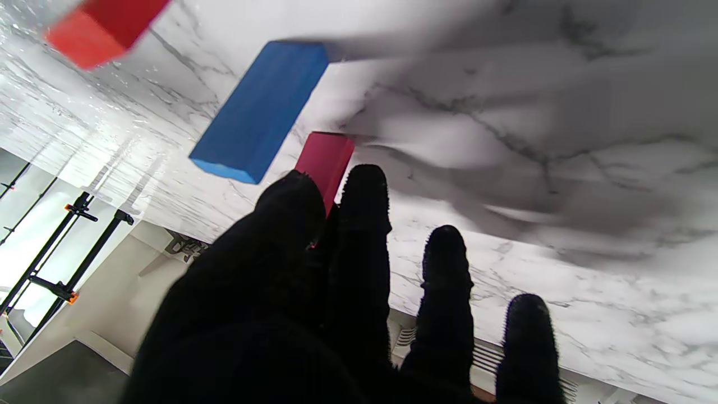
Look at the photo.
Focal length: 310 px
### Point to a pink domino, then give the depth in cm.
(x=325, y=162), 11.6 cm

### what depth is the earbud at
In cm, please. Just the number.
No earbud in view

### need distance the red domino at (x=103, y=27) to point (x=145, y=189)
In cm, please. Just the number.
42.0

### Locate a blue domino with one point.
(x=261, y=110)

